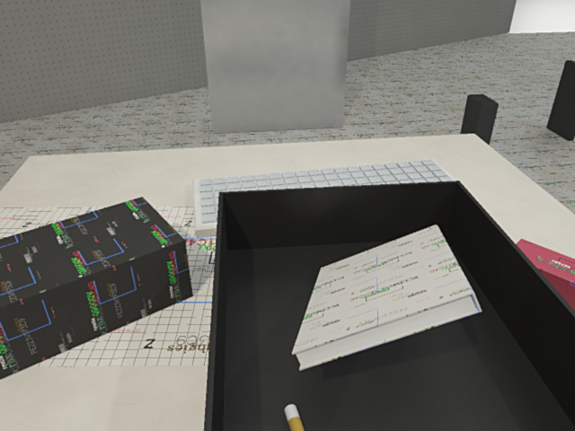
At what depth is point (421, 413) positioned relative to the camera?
352 millimetres

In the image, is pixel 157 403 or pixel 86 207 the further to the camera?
pixel 86 207

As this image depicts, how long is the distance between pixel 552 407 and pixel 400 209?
238mm

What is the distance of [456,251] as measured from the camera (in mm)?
524

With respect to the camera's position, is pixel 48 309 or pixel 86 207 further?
pixel 86 207

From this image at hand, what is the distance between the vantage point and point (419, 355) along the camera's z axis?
1.314 ft

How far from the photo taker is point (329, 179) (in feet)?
2.136

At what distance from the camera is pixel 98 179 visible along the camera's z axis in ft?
2.271

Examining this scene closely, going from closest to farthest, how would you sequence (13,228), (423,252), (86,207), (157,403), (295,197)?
(157,403), (423,252), (295,197), (13,228), (86,207)

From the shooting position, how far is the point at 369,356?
0.399 m

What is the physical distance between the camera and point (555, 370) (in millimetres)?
361

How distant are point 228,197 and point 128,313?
151 millimetres

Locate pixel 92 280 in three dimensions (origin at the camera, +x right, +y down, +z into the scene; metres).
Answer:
(-0.161, 0.054, 0.395)

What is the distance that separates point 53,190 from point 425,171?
0.521m

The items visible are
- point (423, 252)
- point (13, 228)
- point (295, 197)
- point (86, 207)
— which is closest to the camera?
point (423, 252)

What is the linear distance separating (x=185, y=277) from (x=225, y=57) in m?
2.039

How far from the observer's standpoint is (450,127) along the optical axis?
257.4 cm

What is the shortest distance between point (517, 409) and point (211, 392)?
231 millimetres

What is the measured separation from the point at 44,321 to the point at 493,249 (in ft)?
1.301

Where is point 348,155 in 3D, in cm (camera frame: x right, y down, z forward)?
(9.7, -9.5, 76.0)

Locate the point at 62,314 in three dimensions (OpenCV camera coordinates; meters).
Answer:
(-0.185, 0.082, 0.392)

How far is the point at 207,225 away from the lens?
556mm
